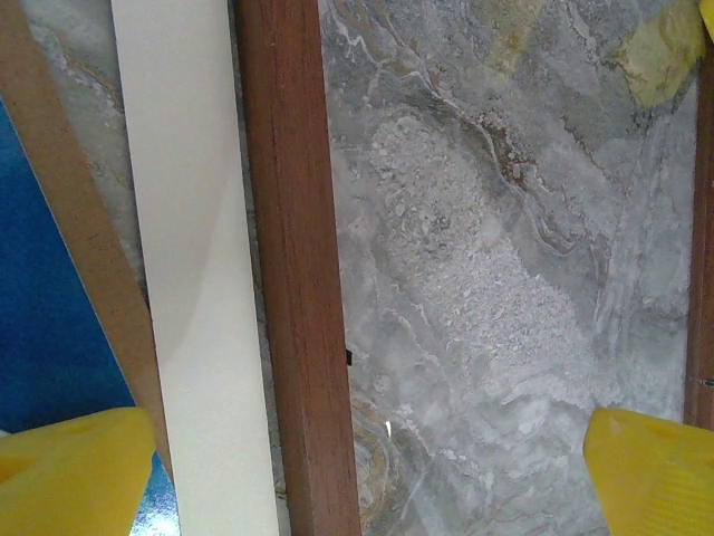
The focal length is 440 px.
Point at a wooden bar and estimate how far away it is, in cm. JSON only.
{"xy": [279, 32], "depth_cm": 10.6}
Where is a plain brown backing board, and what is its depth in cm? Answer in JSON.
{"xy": [34, 103], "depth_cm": 8.4}
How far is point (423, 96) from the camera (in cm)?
14.5
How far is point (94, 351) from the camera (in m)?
0.093
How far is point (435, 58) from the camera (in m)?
0.147
